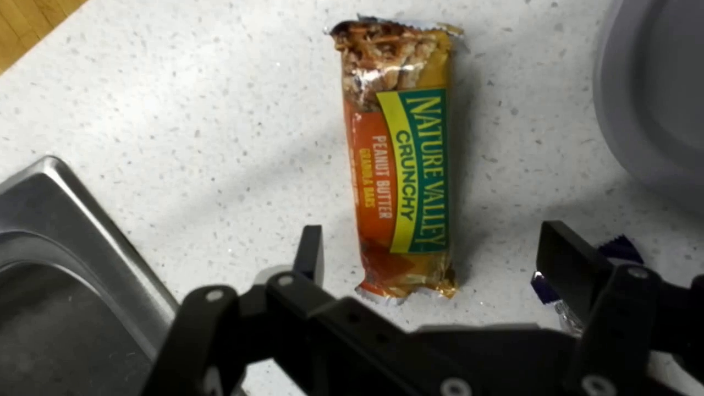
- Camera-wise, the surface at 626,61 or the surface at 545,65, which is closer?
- The surface at 626,61.
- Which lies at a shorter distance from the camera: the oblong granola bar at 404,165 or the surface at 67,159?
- The oblong granola bar at 404,165.
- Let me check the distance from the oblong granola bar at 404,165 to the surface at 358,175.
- Approx. 1.9 cm.
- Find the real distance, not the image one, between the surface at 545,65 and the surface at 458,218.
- Approx. 7.3 cm.
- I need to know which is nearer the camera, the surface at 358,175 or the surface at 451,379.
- The surface at 451,379.
